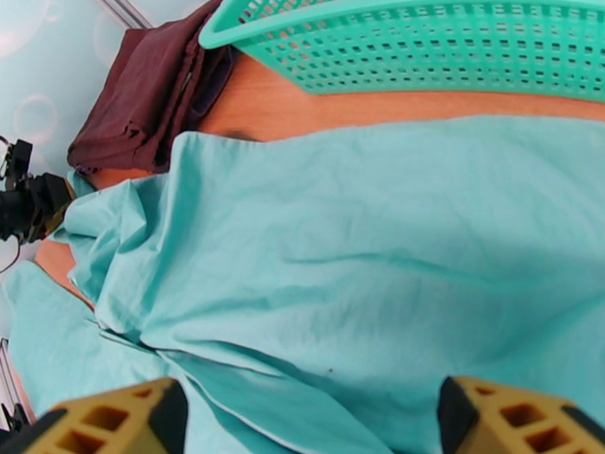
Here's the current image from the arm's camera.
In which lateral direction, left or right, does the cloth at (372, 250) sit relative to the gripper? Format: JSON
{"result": "right"}
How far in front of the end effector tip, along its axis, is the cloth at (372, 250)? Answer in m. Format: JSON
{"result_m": 0.122}
